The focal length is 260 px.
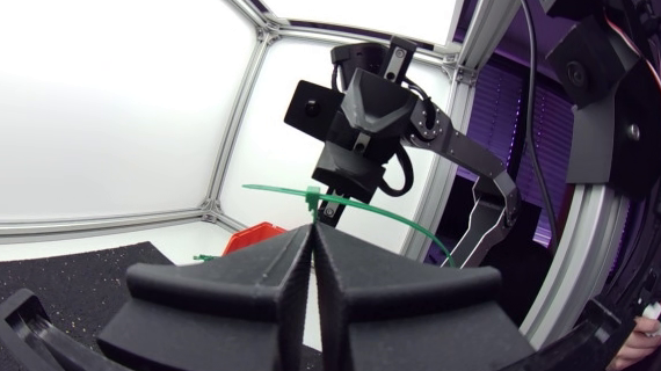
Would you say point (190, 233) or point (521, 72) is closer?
point (190, 233)

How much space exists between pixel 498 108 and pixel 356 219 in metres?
2.31

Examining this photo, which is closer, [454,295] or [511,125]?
[454,295]

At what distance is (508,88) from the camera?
2152mm

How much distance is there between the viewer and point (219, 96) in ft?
2.68

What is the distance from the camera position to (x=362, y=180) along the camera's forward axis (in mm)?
189

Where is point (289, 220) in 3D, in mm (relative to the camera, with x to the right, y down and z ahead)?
(-138, 121, 881)

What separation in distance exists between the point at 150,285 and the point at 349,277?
0.127ft

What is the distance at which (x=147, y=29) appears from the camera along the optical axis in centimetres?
45.6

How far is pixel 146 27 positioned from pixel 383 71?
639mm

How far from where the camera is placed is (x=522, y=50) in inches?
69.72

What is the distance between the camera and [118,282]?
368 millimetres

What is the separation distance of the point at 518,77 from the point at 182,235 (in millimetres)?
3097

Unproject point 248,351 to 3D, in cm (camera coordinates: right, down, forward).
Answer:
(-1.3, 2.8, 3.5)

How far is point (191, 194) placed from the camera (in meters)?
0.85

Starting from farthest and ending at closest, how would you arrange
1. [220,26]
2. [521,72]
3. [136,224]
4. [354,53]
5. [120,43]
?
[521,72], [220,26], [136,224], [120,43], [354,53]

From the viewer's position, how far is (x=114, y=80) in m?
0.43

